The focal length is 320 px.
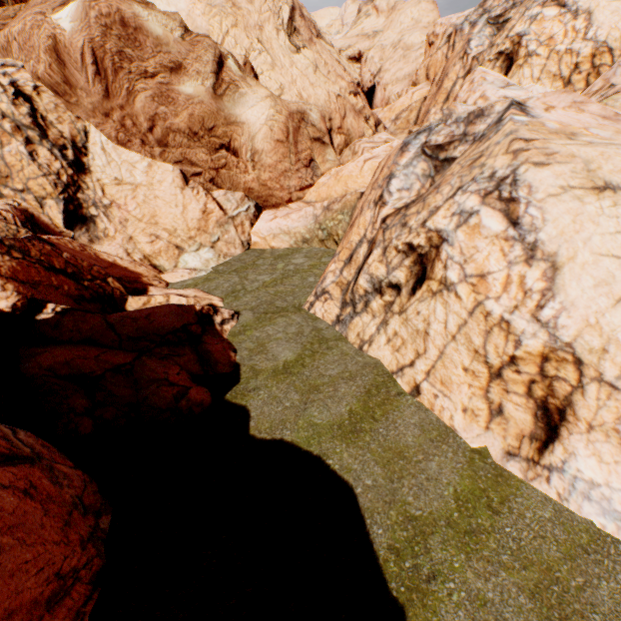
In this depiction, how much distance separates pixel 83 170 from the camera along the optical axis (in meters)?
18.7

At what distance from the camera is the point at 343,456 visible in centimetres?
759

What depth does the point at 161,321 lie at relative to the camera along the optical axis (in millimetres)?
11406

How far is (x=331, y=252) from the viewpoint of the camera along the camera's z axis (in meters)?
19.6

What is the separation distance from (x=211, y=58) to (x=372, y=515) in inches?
964

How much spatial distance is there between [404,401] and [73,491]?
769cm

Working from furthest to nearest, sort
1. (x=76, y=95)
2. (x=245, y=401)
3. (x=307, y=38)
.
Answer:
1. (x=307, y=38)
2. (x=76, y=95)
3. (x=245, y=401)

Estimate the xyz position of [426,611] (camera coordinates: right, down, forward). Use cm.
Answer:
(187, 487, 517)

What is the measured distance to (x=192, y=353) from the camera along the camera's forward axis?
36.0 feet

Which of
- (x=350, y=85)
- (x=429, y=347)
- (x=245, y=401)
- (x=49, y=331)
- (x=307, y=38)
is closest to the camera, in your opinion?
(x=429, y=347)

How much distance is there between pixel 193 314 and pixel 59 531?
7.76 metres

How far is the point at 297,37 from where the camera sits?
2520 cm

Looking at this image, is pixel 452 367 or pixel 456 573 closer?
pixel 456 573

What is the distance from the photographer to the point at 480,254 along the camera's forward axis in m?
7.55

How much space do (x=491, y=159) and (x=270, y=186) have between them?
17.4 meters

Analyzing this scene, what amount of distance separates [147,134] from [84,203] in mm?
5591

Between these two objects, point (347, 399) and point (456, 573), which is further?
point (347, 399)

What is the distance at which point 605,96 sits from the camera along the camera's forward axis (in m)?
18.2

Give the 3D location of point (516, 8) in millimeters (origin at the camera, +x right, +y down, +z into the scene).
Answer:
(16971, -24864, 26506)

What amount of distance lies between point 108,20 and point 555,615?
28.1 m

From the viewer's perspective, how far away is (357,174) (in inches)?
858

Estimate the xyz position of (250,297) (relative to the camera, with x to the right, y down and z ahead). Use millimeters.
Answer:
(-2913, -624, 15300)

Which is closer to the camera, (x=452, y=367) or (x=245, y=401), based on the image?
(x=452, y=367)
